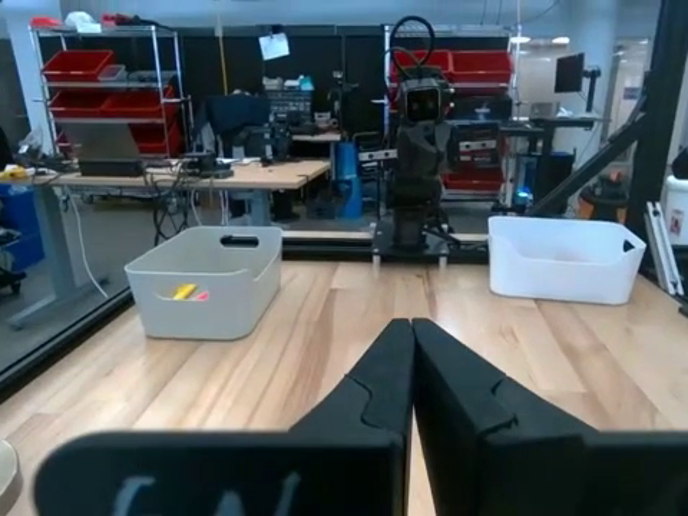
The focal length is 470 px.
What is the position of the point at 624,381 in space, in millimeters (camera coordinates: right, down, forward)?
(267, 118, 422)

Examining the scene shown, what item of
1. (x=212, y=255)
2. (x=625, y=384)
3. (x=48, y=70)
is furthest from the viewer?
(x=48, y=70)

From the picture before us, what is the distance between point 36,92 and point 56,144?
8.348 feet

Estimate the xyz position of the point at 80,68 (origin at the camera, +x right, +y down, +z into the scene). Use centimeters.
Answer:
(-242.3, -175.3, 441.7)

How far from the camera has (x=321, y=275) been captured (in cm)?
70.8

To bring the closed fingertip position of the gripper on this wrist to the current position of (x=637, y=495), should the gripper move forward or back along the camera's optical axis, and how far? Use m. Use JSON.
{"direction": "back", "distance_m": 0.074}

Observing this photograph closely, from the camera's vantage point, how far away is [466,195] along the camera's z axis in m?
4.155

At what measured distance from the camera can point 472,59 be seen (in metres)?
3.900

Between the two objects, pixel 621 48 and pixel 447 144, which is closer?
pixel 447 144

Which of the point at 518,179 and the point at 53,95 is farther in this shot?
the point at 53,95

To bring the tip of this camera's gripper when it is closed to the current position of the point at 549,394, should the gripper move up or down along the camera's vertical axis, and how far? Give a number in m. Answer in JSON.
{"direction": "down", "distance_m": 0.104}

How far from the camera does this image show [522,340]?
50.3cm

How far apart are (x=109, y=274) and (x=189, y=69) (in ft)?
8.190

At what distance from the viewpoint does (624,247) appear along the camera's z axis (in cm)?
62.9

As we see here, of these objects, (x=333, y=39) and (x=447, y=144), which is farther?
(x=333, y=39)

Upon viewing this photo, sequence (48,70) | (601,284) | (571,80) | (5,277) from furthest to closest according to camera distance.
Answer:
(48,70) → (571,80) → (5,277) → (601,284)

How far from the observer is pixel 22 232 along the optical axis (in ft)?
9.901

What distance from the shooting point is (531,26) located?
3.928m

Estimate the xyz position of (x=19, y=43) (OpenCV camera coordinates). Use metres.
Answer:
(-2.886, -1.909, 4.295)

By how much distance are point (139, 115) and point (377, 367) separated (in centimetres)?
493.4

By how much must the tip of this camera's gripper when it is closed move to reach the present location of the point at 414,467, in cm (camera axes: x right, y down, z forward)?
(3.4, 13.1, 21.9)

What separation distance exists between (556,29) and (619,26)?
530 mm

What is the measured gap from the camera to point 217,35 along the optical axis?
435.4 centimetres

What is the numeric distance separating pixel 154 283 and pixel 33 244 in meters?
3.088

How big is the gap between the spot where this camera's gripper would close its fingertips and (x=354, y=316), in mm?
468

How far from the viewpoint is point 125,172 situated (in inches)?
83.05

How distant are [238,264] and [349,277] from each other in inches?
6.36
